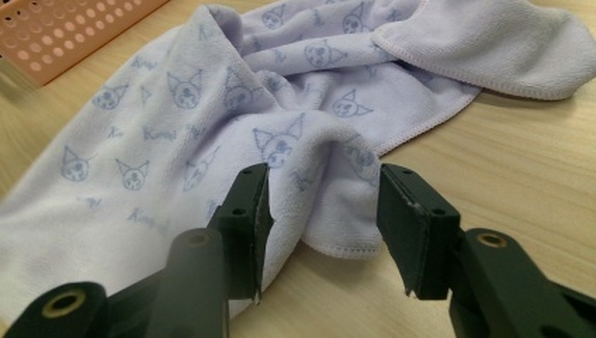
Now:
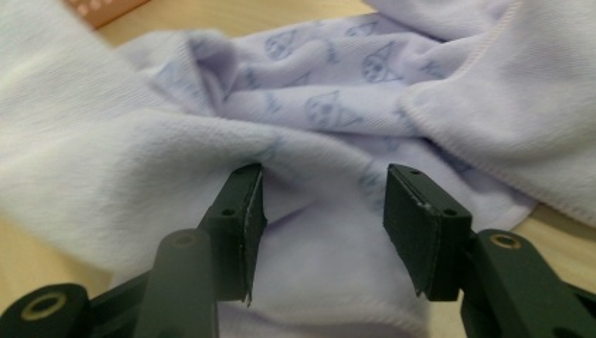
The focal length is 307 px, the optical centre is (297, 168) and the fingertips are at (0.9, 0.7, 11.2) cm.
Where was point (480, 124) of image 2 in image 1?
[431, 39]
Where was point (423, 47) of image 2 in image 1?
[386, 1]
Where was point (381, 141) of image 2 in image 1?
[364, 70]
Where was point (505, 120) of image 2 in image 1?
[449, 33]
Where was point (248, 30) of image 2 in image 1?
[244, 9]
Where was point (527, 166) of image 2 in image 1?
[467, 62]
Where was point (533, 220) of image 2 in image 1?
[476, 103]
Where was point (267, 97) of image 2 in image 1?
[274, 52]
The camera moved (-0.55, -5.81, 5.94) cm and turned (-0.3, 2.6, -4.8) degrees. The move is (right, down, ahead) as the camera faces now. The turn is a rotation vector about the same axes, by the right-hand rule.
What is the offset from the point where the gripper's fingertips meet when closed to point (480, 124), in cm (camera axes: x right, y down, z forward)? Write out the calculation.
Same point in image 1: (431, 39)
Lens distortion: small
Corrected for the turn = (431, 39) rotated by (0.3, -2.6, 4.8) degrees = (425, 51)
Parallax in y = 51 - 124 = -73 px
Pixels from centre = 51 - 168 = -117 px
Depth = (focal length * move down - pixels from centre * move ahead) / parallax = (307 * (-5.81) - (-117) * 5.94) / (-73) = (-1783.67 - (-694.98)) / (-73) = -1088.69 / (-73) = 14.9 cm
Right of the camera = (x - centre x) * depth / focal length = (480 - 297) * 14.9 / 307 = 8.9 cm
Down from the camera = (y - centre y) * depth / focal length = (124 - 168) * 14.9 / 307 = -2.1 cm
From the fingertips = (right, down, depth) - fingertips = (8.9, -2.1, 14.9) - (0.9, 0.7, 11.2) = (8.0, -2.8, 3.7) cm
Between the fingers? no
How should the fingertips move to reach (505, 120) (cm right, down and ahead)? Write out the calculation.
Same point in image 1: (449, 33)
Lens distortion: small
Corrected for the turn = (449, 33) rotated by (0.3, -2.6, 4.8) degrees = (443, 46)
Parallax in y = 46 - 120 = -74 px
Pixels from centre = 46 - 168 = -122 px
Depth = (focal length * move down - pixels from centre * move ahead) / parallax = (307 * (-5.81) - (-122) * 5.94) / (-74) = (-1783.67 - (-724.68)) / (-74) = -1058.99 / (-74) = 14.3 cm
Right of the camera = (x - centre x) * depth / focal length = (505 - 297) * 14.3 / 307 = 9.7 cm
Down from the camera = (y - centre y) * depth / focal length = (120 - 168) * 14.3 / 307 = -2.2 cm
From the fingertips = (right, down, depth) - fingertips = (9.7, -2.2, 14.3) - (0.9, 0.7, 11.2) = (8.8, -2.9, 3.1) cm
Between the fingers? no
